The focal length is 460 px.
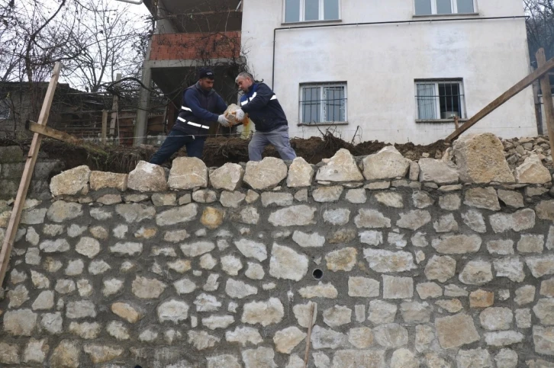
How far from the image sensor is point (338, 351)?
3.48 m

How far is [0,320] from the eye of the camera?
3.95 metres

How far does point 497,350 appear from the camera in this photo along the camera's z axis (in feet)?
11.1

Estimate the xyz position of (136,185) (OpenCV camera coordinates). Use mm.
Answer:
(-1232, 13, 4051)

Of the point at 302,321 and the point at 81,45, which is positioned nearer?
the point at 302,321

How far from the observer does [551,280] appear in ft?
11.4

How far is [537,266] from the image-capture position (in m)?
3.51

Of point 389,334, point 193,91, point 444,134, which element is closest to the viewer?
point 389,334

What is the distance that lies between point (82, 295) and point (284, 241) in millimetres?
1764

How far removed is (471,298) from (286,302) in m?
1.40

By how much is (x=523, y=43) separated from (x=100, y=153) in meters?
8.96

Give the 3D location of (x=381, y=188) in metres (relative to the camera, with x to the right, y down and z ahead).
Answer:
(0.85, 0.04, 3.74)

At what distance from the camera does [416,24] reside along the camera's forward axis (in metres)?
10.2

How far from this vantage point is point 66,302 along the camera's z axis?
389 cm

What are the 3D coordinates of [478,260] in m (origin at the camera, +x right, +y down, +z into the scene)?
(1.54, 0.59, 3.54)

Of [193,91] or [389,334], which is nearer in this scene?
[389,334]

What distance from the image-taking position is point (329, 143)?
804cm

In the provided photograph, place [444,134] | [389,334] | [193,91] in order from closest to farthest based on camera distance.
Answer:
1. [389,334]
2. [193,91]
3. [444,134]

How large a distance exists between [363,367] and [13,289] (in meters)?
3.00

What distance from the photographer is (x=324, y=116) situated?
32.8 ft

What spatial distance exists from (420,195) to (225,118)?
1949 millimetres

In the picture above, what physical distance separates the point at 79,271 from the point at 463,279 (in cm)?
313

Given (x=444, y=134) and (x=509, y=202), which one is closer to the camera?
(x=509, y=202)
